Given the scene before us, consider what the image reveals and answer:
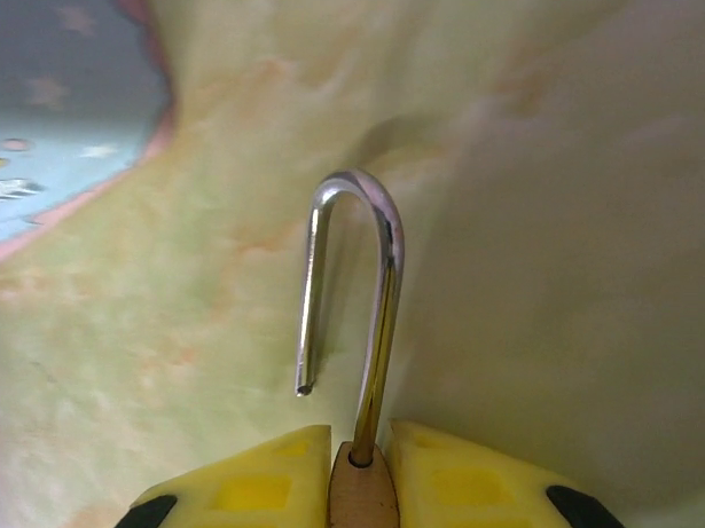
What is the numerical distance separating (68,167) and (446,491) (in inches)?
4.15

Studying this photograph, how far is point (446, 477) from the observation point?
0.230 ft

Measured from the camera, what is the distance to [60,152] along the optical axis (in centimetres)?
9.5

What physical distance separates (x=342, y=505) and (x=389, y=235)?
0.151 feet

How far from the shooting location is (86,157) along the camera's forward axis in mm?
101

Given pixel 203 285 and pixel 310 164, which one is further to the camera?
pixel 203 285

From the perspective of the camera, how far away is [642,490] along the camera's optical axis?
0.226 ft

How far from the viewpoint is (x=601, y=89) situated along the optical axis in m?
0.06

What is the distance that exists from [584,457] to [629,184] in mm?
44

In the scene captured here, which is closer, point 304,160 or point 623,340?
point 623,340

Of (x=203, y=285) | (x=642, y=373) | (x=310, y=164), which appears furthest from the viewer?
(x=203, y=285)

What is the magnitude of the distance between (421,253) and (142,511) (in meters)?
0.06

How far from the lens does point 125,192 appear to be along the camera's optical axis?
0.12m

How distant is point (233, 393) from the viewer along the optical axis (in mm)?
117

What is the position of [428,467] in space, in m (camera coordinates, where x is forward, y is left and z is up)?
(0.070, -0.012, -0.032)

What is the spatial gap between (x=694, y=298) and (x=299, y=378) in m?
0.07

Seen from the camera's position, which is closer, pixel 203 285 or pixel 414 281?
pixel 414 281

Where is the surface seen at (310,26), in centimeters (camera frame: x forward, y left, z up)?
(8.3, 0.8, 4.4)

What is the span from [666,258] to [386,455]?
0.06 m

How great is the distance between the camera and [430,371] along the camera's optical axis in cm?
8.4

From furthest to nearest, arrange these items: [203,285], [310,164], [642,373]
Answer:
[203,285], [310,164], [642,373]

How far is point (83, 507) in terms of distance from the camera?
185 mm

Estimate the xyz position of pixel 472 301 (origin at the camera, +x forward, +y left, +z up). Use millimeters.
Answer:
(77, -21, -7)
